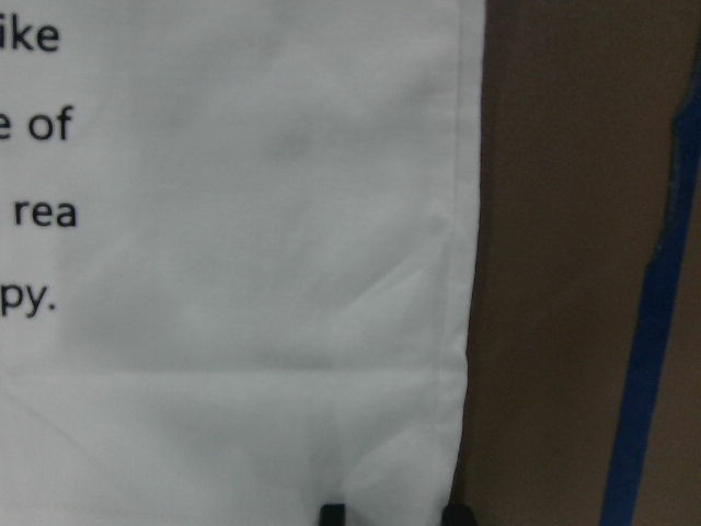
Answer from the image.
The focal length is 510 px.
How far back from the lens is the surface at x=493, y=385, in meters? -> Around 0.147 m.
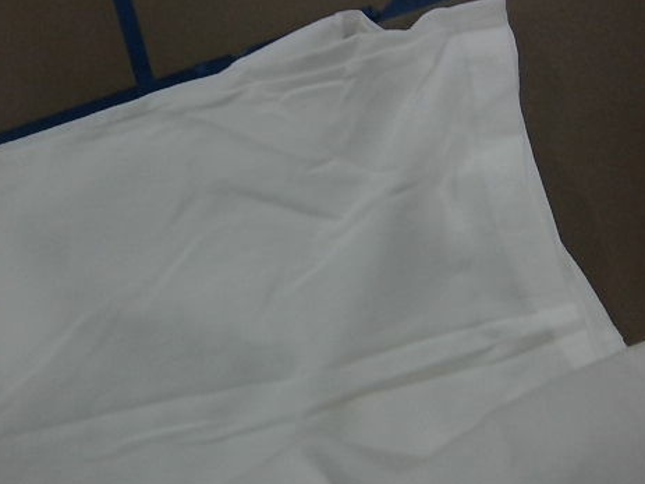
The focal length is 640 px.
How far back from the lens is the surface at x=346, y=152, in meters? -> Around 0.316 m.
